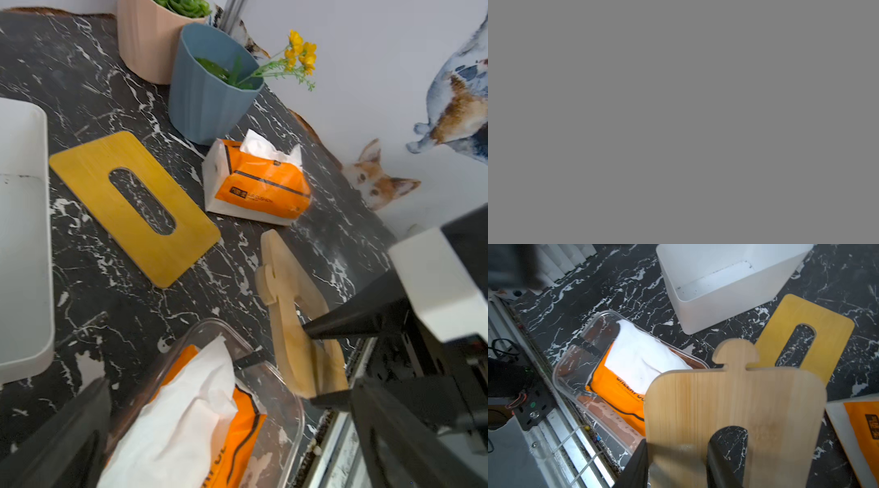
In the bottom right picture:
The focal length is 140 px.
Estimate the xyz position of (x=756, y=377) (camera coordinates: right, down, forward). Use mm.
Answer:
(54, 6, 94)

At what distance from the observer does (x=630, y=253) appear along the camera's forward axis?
38.0 centimetres

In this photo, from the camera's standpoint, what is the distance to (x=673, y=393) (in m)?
0.10

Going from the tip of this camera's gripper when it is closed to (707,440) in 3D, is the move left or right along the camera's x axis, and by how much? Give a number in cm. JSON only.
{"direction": "right", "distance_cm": 2.1}

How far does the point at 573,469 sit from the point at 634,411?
0.598 ft

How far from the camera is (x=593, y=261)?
392mm

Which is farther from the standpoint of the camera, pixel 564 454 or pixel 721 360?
pixel 564 454

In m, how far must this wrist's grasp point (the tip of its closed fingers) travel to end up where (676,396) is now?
0.03

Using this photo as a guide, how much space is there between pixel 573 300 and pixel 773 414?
0.47 m

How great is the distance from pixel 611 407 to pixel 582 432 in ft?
0.40

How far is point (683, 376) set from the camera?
94mm

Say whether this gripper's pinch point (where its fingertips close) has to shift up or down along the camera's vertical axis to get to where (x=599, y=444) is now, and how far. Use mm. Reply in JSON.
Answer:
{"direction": "down", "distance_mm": 82}

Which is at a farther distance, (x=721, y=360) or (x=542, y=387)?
(x=542, y=387)

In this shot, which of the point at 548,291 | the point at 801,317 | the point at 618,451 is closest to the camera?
the point at 618,451

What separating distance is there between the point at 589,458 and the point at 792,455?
0.974 ft

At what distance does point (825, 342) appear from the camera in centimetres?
24.8

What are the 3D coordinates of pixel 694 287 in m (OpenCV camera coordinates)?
(0.040, -0.178, 0.322)

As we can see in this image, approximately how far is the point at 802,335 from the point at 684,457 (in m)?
0.31

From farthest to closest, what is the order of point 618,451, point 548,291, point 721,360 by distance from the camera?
point 548,291
point 618,451
point 721,360

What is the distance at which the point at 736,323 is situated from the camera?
0.28 meters

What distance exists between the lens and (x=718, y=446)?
0.22m

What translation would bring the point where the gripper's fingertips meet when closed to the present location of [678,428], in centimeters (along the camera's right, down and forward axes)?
(0.0, -0.9, 0.5)

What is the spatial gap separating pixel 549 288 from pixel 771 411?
1.850 feet

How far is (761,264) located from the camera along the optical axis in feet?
0.93

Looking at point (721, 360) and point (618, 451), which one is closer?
point (721, 360)

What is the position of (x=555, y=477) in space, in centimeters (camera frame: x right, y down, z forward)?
(-21.3, 17.9, 23.8)

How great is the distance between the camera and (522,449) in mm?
258
